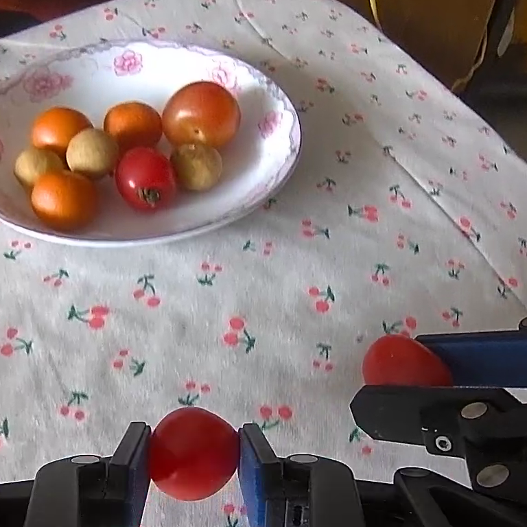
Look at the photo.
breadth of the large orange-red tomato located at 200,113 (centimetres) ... 4
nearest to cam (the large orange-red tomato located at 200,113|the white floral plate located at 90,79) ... large orange-red tomato
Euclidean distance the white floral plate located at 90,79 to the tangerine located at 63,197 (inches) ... 5
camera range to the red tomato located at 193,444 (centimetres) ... 14
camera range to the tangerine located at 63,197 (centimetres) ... 22
